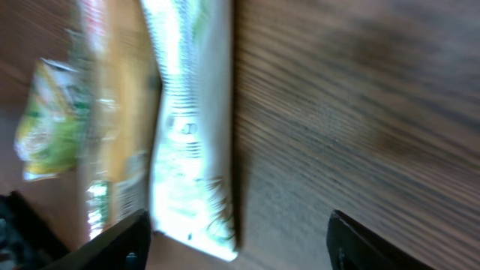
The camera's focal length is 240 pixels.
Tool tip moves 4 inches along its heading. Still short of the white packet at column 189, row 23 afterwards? no
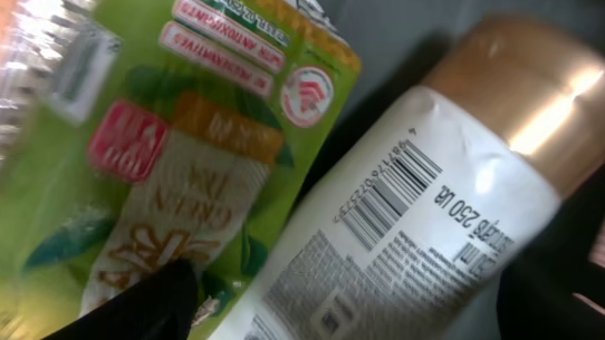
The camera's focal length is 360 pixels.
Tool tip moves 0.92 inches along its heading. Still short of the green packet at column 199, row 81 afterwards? no
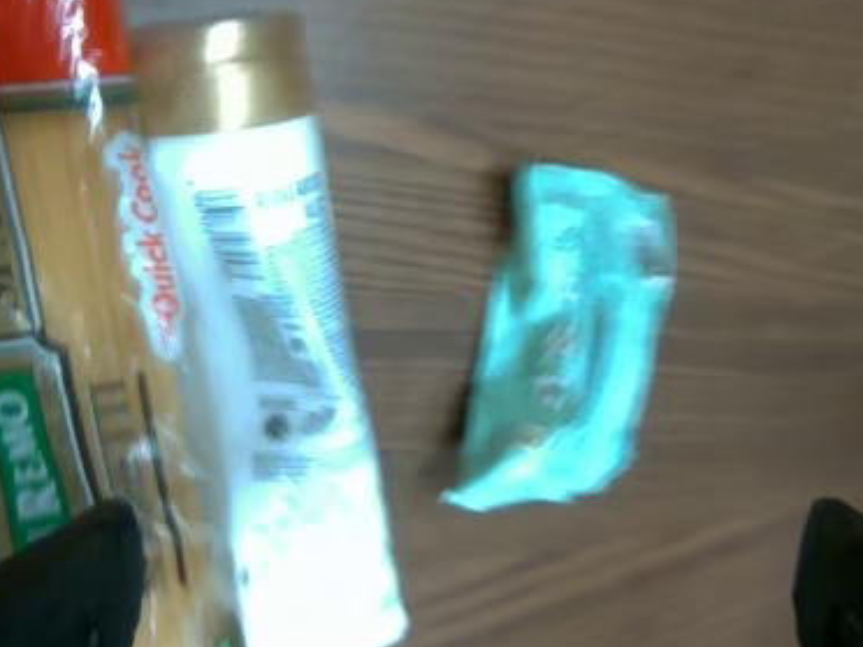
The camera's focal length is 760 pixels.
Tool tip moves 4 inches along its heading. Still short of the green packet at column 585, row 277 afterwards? yes
